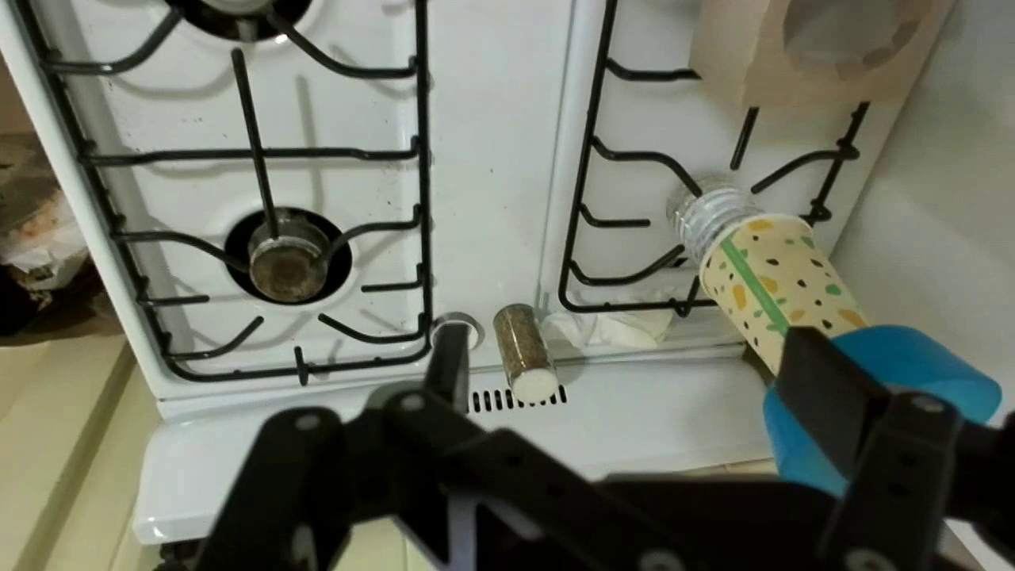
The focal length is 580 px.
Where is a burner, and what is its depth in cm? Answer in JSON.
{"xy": [287, 280], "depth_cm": 48.4}
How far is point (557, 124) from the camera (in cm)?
44.4
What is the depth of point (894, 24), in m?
0.326
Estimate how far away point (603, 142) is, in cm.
44.1
